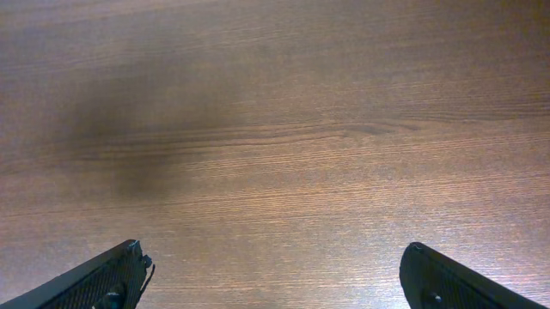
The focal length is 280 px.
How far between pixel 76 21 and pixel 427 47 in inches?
23.46

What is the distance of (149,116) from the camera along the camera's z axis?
1.367 feet

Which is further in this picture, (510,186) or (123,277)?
(510,186)

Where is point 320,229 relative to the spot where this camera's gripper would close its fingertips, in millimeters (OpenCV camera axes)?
(60, 58, 247)

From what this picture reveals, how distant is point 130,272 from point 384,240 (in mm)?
309

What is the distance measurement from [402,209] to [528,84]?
0.834ft

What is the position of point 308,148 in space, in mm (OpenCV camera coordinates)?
(48, -6, 377)

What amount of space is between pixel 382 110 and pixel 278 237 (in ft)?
0.730

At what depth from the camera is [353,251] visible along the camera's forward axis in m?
0.330

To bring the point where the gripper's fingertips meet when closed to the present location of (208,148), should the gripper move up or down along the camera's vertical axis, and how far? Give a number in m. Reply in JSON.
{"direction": "up", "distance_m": 0.042}

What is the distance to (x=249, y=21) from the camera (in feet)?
1.507

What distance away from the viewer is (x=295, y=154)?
376 mm

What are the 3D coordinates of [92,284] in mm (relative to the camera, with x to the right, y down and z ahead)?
(-45, 33, 69)

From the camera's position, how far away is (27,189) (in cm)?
39.5

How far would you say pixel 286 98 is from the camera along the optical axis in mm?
405

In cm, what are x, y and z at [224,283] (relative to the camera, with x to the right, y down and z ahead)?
(-5.7, 15.5, 33.1)

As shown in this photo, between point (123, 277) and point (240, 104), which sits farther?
point (240, 104)

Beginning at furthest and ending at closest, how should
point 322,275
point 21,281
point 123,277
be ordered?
point 21,281, point 322,275, point 123,277

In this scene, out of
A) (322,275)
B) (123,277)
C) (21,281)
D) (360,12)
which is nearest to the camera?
(123,277)

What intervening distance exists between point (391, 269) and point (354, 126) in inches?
7.20

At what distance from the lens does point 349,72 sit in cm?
41.0

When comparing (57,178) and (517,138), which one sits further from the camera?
(57,178)

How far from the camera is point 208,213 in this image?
1.182ft

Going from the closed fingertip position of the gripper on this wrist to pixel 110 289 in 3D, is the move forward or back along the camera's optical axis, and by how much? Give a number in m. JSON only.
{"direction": "back", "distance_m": 0.018}

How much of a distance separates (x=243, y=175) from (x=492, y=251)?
12.12 inches

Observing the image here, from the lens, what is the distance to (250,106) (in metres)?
0.406

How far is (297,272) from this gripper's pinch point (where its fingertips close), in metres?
0.258
